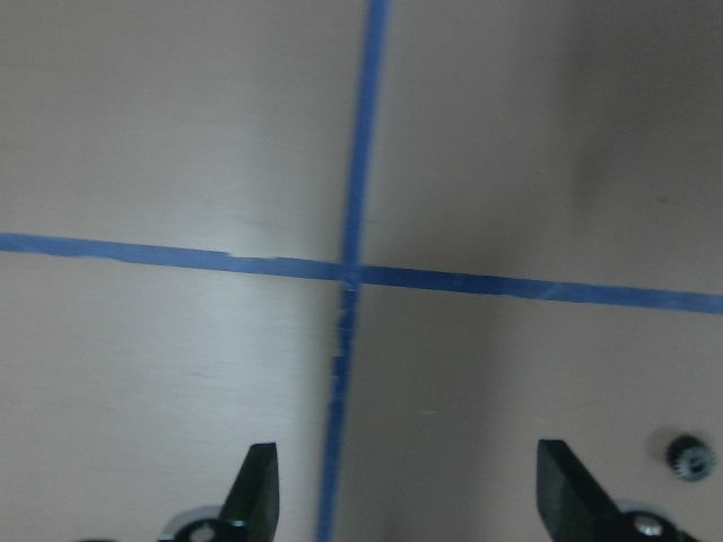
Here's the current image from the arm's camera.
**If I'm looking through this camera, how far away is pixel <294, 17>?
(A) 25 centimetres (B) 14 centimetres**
A

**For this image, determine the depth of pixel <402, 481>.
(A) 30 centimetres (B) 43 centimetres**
A

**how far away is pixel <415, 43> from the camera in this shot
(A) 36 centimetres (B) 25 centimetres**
B

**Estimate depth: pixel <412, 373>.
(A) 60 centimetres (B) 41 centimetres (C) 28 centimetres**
C

